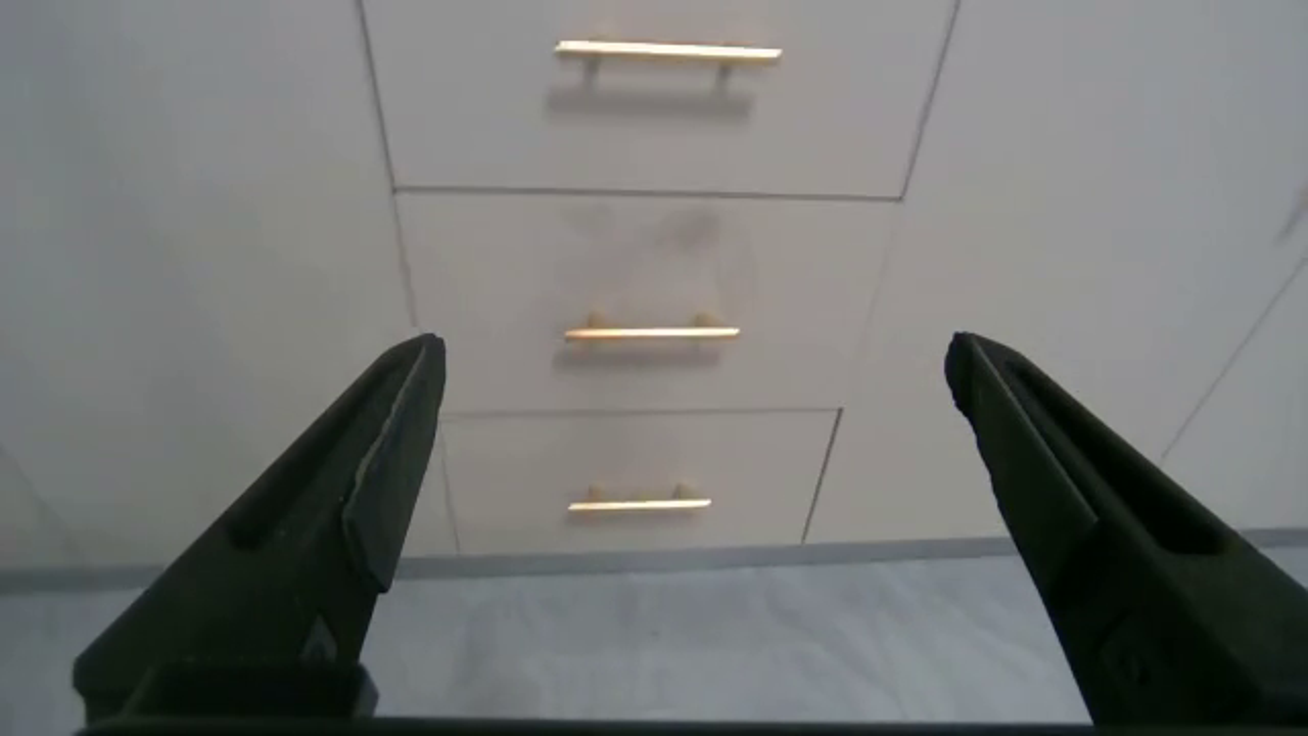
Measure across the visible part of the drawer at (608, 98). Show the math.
Physical span ≈ 40.2 cm
Edges: (381, 98), (926, 98)
Apparent span = 926 - 381 = 545 px
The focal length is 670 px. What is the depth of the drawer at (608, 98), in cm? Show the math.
Distance = focal length × physical span / apparent span = 670 × 40.2 / 545 = 49.4 cm
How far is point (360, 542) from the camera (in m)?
0.09
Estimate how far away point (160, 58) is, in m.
0.43
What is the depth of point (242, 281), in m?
0.54
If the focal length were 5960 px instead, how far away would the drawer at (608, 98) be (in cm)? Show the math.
Distance = focal length × physical span / apparent span = 5960 × 40.2 / 545 = 439.6 cm
